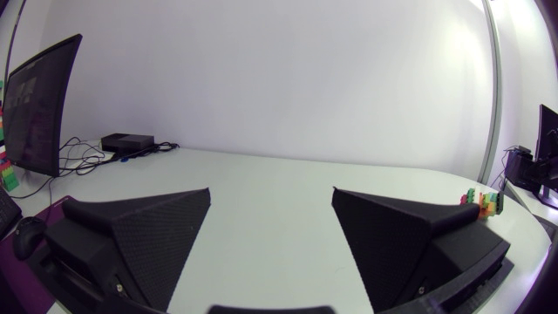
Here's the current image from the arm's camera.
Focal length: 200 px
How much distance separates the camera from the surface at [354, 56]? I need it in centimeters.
roughly 69.4 centimeters
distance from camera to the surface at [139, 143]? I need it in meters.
roughly 0.636 meters
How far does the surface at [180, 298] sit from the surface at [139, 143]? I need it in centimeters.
roughly 63.0 centimeters
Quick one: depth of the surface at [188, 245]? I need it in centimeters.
roughly 8.0 centimeters
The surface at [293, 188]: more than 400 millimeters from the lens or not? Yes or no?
yes
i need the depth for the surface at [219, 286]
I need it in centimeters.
roughly 21.0 centimeters
